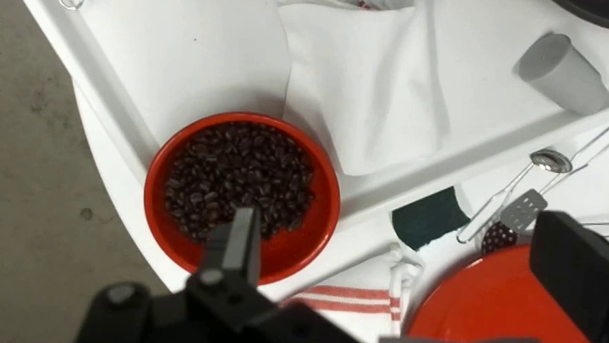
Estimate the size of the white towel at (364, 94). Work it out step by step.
Physical span ≈ 15.1 cm
Endpoints: (359, 6), (370, 172)
Span in the image = √((370 − 359)² + (172 − 6)²) = 166 px
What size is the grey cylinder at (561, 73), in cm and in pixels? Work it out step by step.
Physical span ≈ 7.8 cm
Endpoints: (532, 45), (598, 110)
Span in the image = √((598 − 532)² + (110 − 45)²) = 93 px
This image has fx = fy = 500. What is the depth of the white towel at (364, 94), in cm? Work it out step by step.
Depth = focal length × physical span ÷ span in the image = 500 × 15.1 ÷ 166 = 45.5 cm
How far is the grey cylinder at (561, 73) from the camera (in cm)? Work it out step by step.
Depth = focal length × physical span ÷ span in the image = 500 × 7.8 ÷ 93 = 41.9 cm
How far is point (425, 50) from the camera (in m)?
0.435
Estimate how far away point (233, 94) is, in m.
0.446
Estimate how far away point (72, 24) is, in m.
0.413
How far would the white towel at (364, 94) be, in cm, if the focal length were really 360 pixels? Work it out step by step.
Depth = focal length × physical span ÷ span in the image = 360 × 15.1 ÷ 166 = 32.7 cm
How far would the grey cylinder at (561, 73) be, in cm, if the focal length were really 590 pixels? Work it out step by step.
Depth = focal length × physical span ÷ span in the image = 590 × 7.8 ÷ 93 = 49.5 cm
